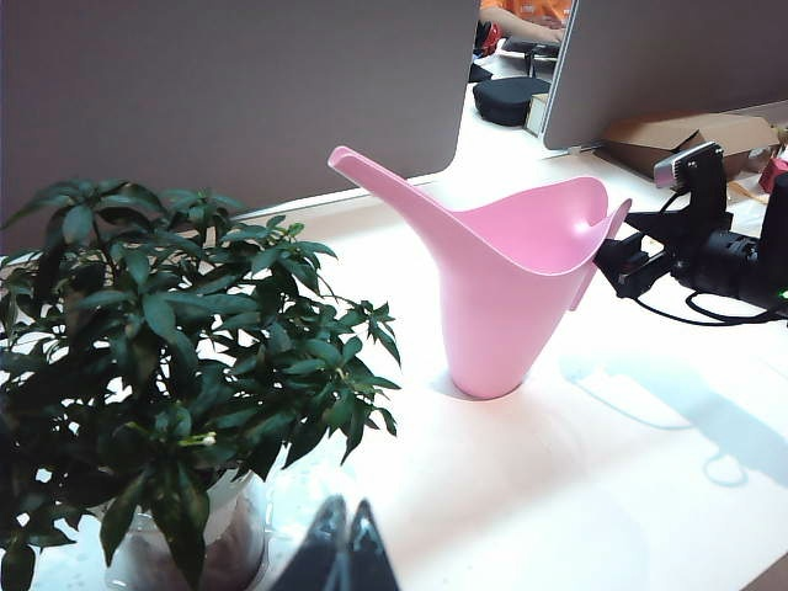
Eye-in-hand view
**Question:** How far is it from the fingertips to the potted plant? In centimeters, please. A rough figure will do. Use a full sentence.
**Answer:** The separation between the fingertips and the potted plant measures 14 cm.

